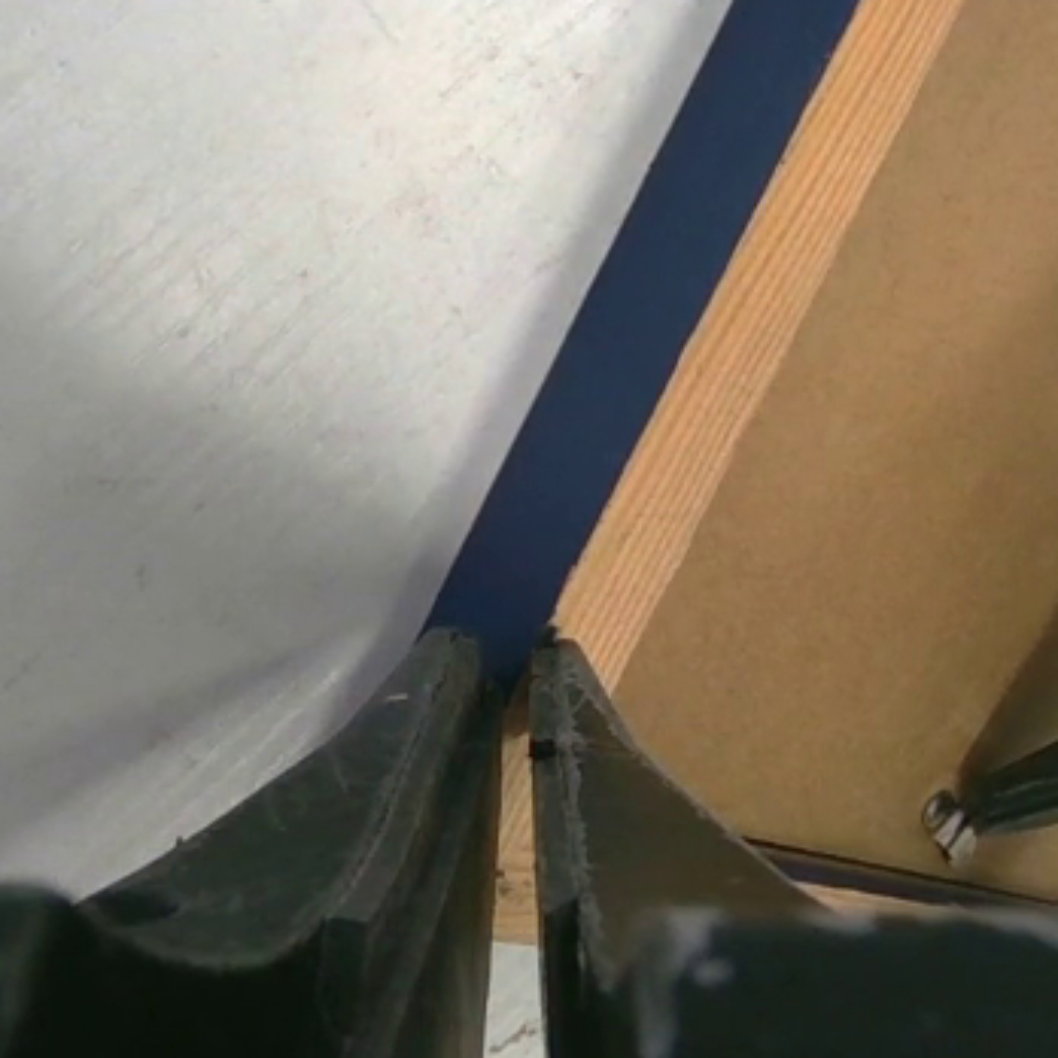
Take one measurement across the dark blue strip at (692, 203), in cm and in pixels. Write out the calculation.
Actual span ≈ 1.3 cm
Endpoints: (646, 180), (744, 229)
Span in the image = √((744 - 646)² + (229 - 180)²) = 110 px
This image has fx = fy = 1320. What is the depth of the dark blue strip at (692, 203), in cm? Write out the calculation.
Depth = focal length × actual span / span in the image = 1320 × 1.3 / 110 = 15.6 cm
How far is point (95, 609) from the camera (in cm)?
13.6
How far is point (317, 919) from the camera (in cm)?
7.0
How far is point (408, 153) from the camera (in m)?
0.138
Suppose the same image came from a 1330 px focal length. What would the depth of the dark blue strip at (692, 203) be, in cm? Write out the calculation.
Depth = focal length × actual span / span in the image = 1330 × 1.3 / 110 = 15.7 cm
